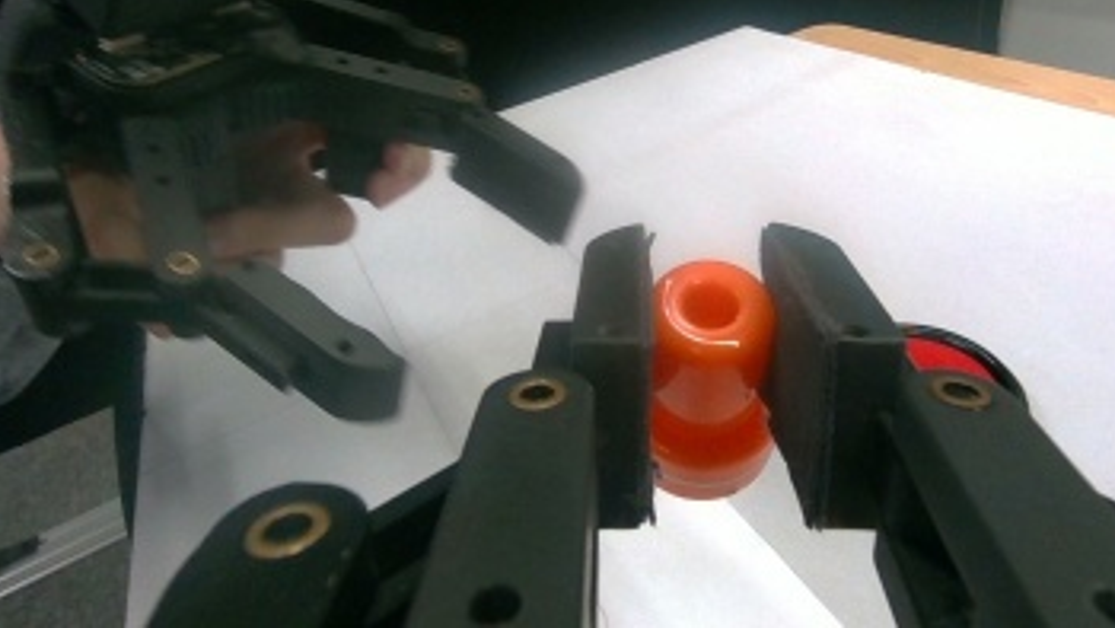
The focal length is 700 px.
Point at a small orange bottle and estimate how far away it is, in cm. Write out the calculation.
Location: (715, 304)
Endpoints: (712, 262), (712, 498)
Span in the image = 498 - 262 = 236 px
Physical span ~ 3.2 cm
Depth = focal length * physical span / span in the image = 700 * 3.2 / 236 = 9.5 cm
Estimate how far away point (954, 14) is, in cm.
132.7
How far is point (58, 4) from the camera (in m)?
0.159
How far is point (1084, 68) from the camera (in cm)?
152.6
